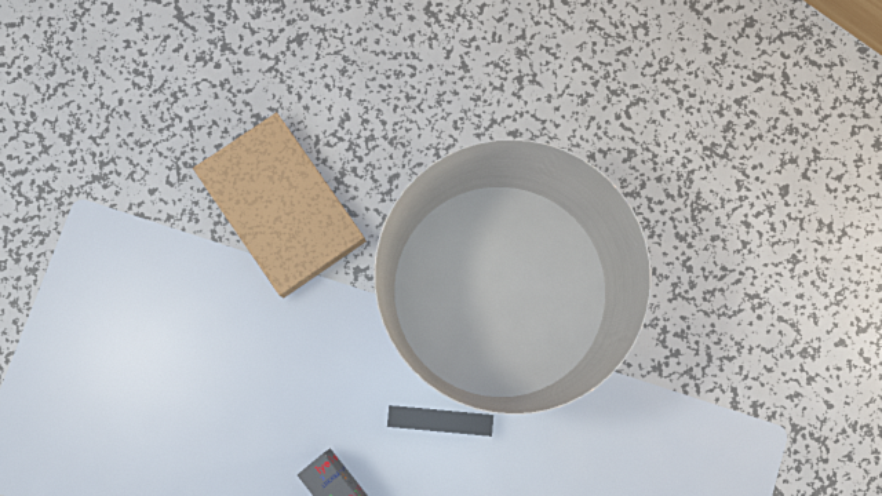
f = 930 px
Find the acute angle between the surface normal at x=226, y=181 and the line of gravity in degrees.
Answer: 0
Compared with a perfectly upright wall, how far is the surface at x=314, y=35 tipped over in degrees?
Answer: 90
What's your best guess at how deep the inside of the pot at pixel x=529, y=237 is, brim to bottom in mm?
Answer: 128
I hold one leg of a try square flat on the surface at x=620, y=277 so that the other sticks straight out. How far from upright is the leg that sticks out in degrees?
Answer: 85
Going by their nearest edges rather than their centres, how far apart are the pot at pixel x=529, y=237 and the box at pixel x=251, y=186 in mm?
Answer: 30
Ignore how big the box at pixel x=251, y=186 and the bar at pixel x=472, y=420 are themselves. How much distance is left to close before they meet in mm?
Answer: 134
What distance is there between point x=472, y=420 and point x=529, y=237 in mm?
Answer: 175
